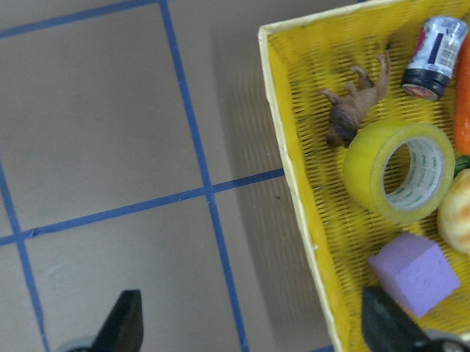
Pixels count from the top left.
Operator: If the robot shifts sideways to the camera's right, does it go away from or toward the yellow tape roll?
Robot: toward
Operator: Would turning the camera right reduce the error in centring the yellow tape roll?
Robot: yes
